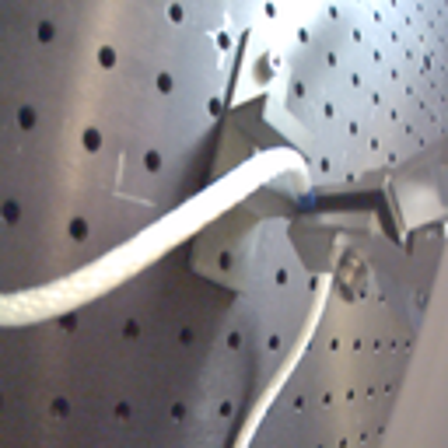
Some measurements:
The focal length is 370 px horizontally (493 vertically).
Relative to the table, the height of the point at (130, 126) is 0 millimetres.
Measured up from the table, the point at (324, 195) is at 41 millimetres.
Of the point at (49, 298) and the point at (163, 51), the point at (49, 298) is higher.
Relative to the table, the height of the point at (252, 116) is 21 millimetres.
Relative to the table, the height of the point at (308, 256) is 38 millimetres.
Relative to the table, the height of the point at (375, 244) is 72 millimetres.
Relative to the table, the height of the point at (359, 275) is 68 millimetres.
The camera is 128 millimetres above the table.
